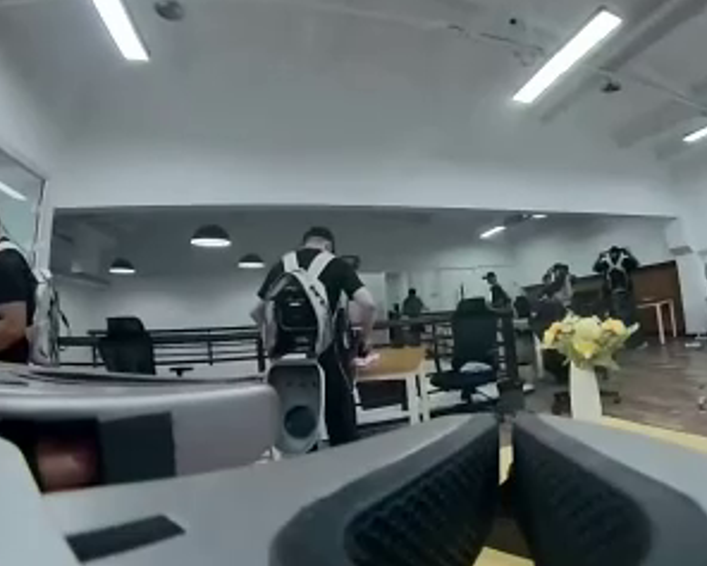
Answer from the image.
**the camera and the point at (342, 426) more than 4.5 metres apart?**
No

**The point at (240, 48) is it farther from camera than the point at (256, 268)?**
No

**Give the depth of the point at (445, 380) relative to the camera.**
Approx. 3.05 metres

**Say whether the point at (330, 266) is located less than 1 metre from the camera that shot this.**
No

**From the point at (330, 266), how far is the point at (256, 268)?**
Approx. 3.53 metres

